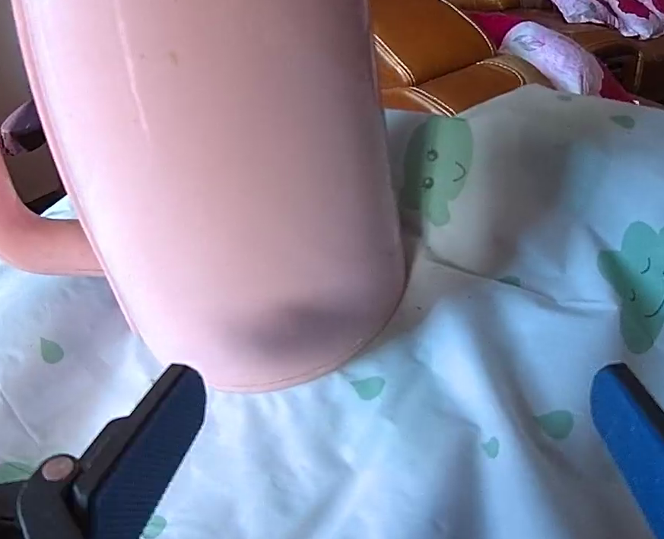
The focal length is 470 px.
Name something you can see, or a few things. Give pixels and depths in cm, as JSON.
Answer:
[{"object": "tall pink jug", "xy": [198, 74], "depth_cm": 11.7}]

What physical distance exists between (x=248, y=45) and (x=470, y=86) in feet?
2.783

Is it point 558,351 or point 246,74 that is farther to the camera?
point 558,351

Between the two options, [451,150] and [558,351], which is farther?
[451,150]

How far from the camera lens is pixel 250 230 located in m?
0.151

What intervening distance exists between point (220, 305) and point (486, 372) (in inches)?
3.92

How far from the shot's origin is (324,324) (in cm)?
17.9

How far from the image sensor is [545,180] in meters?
0.197

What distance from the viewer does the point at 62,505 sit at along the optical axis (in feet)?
0.197

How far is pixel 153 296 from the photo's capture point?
16.7cm

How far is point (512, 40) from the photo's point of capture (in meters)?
1.052

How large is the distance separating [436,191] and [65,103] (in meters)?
0.174

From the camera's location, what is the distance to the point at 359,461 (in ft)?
0.500

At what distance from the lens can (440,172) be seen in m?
0.226

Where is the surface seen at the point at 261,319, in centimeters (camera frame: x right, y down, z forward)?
(-2.6, 1.8, 16.9)

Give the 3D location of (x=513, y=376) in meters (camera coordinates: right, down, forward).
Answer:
(0.066, 0.041, 0.159)

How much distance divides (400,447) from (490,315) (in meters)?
0.067

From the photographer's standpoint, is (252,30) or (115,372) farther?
(115,372)
